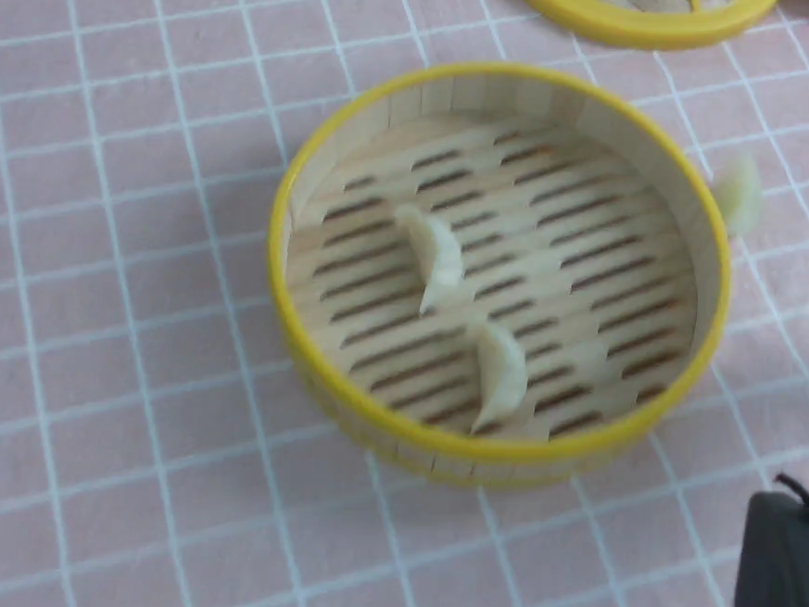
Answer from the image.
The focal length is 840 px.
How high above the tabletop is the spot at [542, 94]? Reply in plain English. Its height is 4.3 cm.
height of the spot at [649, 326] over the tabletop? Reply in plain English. Its height is 2.8 cm.
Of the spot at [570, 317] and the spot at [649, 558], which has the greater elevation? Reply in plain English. The spot at [570, 317] is higher.
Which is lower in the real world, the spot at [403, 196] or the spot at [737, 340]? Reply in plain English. The spot at [737, 340] is lower.
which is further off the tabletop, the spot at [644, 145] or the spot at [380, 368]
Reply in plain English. The spot at [644, 145] is higher.
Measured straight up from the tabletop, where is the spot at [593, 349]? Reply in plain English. It's 2.5 cm up.
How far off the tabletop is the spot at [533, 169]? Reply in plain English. Its height is 2.8 cm.
